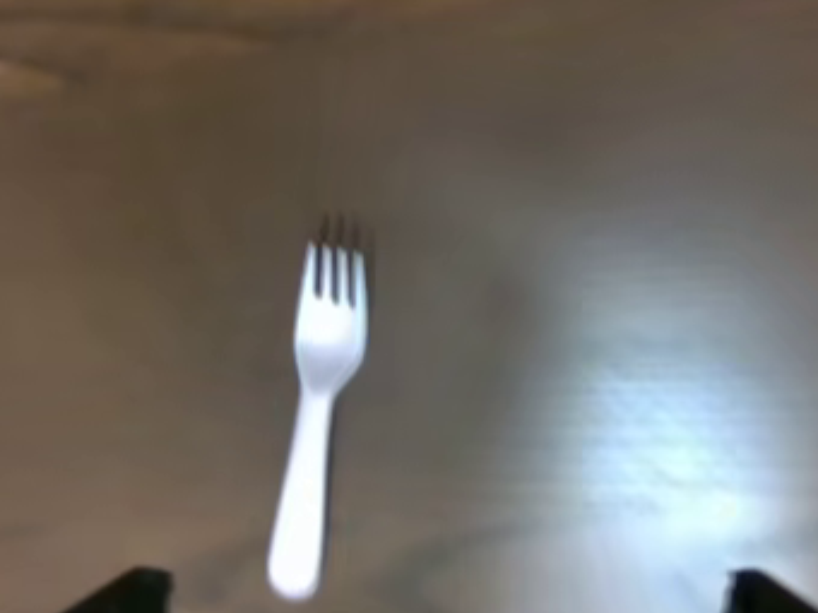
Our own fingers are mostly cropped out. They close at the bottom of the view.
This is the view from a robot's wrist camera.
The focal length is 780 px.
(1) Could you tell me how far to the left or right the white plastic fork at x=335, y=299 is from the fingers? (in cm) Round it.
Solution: 3 cm left to line up with the white plastic fork at x=335, y=299.
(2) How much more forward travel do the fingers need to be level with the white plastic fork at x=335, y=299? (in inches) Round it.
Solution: Estimated 7 in.
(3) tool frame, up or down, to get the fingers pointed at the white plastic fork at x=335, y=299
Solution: To aim directly at the white plastic fork at x=335, y=299, the end effector must shift, in its own frame, down.
